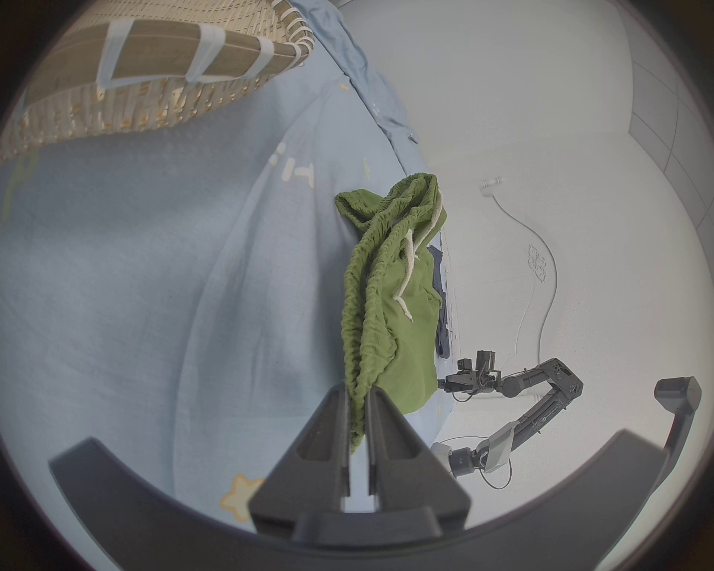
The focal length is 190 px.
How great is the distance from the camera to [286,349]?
0.127m

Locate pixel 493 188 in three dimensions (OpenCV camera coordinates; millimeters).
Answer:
(981, -701, 1112)

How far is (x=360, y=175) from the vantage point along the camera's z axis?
287 mm

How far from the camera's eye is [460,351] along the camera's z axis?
0.921m

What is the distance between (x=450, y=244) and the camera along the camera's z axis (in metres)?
1.158

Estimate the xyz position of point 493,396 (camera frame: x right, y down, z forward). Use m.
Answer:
(0.670, 0.539, 0.742)

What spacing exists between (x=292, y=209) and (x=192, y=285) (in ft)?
0.319

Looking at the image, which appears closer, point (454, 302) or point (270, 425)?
point (270, 425)

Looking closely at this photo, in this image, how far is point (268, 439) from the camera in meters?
0.097

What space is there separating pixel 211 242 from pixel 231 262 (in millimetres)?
16

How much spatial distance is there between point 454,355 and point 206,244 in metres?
1.098

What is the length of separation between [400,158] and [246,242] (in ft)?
2.259

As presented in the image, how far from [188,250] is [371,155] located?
15.47 inches

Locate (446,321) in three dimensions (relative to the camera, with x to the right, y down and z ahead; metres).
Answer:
(0.363, 0.144, 0.734)

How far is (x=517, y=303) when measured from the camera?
830 mm

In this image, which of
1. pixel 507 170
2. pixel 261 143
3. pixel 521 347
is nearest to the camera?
pixel 261 143

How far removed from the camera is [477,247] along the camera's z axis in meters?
1.048

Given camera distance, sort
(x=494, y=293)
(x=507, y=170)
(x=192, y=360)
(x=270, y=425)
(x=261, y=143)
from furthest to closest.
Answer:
(x=507, y=170)
(x=494, y=293)
(x=261, y=143)
(x=270, y=425)
(x=192, y=360)

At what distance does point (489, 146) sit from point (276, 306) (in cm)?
214.8

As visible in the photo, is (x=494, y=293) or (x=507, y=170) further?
(x=507, y=170)

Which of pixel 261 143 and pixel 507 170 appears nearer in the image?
pixel 261 143

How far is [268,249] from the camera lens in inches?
4.94

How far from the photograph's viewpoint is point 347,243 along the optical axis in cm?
21.5
